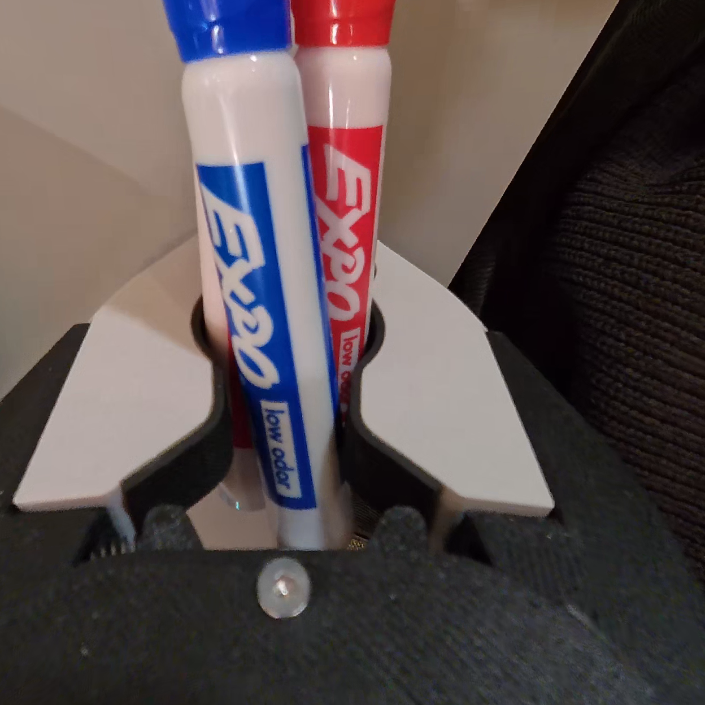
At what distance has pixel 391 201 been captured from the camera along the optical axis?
15.2 cm

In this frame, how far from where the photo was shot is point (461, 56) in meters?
0.142

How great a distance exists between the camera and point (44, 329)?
0.135 meters

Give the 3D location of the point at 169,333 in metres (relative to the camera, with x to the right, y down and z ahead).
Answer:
(-0.037, -0.005, 0.088)

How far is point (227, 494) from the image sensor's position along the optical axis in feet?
0.340

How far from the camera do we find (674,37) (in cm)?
20.3

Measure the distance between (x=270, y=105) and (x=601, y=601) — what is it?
7.1cm

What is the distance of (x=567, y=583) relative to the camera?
6.4 cm

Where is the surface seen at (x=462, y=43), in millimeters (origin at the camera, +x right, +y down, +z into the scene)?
(35, -103, 141)

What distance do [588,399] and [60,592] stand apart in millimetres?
182

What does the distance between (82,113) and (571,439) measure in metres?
0.147

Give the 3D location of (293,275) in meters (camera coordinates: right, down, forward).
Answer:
(-0.009, -0.012, 0.066)

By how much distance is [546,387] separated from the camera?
3.45 inches

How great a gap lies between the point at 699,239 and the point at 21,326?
8.99 inches

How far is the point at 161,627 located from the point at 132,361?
46mm

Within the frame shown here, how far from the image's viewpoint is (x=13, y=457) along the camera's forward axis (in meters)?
0.065

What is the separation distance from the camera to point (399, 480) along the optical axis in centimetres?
7.4
